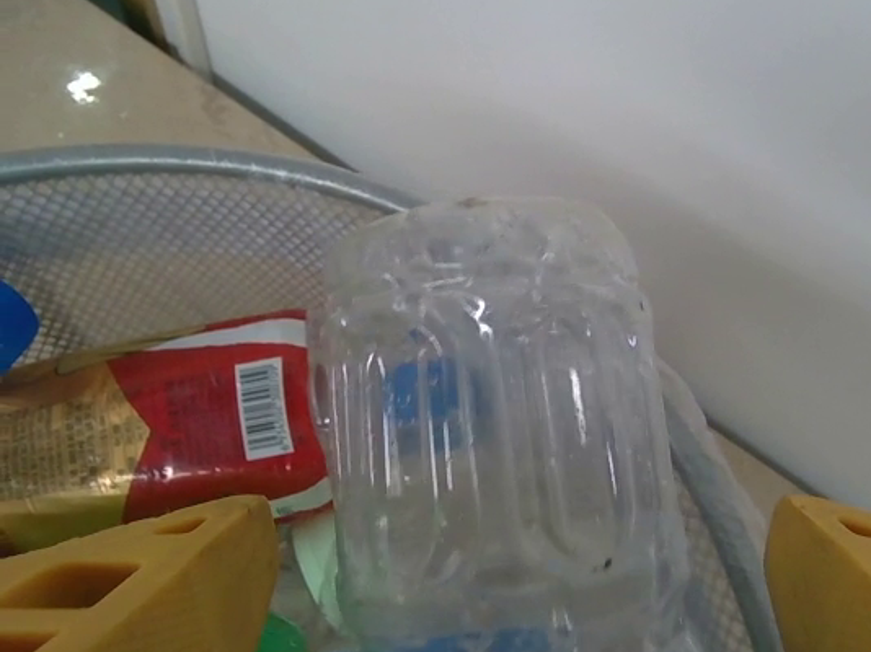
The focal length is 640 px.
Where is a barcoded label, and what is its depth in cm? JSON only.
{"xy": [258, 378], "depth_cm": 16.5}
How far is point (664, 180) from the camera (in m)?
0.377
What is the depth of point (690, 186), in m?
0.368
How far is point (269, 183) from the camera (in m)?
0.167
